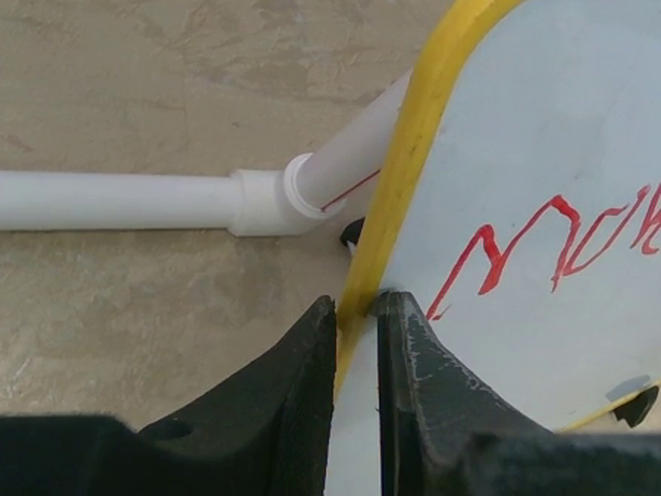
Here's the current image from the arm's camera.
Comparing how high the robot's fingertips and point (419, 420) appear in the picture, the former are higher.
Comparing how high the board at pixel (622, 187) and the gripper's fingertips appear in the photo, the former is higher.
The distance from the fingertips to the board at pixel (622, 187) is 3 in.
